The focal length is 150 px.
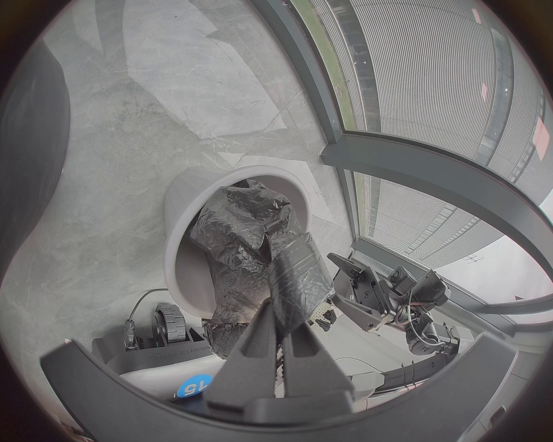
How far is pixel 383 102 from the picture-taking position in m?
0.335

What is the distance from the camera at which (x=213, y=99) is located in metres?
0.255

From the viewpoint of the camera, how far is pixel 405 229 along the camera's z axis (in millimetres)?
996

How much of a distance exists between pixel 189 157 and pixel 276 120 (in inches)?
10.47

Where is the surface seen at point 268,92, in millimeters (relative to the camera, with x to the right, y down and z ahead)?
(-22, -353, 328)

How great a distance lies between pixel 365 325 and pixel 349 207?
3.278 ft

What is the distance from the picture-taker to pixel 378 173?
1.504 feet

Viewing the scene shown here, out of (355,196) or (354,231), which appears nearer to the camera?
(355,196)

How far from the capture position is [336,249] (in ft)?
4.462

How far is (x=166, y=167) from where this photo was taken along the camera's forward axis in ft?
0.840

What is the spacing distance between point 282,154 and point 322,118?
0.238 metres

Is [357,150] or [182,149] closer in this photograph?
[182,149]

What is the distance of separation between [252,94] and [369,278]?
47.3 centimetres

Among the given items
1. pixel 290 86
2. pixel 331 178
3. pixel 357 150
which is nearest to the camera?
pixel 290 86

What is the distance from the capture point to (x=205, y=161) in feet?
1.014

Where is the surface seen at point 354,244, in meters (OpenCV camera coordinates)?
(1.004, 0.292, 1.779)

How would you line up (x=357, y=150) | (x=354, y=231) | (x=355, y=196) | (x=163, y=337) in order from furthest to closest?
(x=354, y=231)
(x=355, y=196)
(x=357, y=150)
(x=163, y=337)

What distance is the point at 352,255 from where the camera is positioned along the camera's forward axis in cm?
199.2

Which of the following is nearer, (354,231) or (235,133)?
(235,133)

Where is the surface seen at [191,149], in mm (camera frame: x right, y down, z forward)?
(-182, -154, 276)

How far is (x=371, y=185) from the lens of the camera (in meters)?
0.791

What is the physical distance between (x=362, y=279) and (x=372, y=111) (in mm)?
554

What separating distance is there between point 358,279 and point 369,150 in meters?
0.491
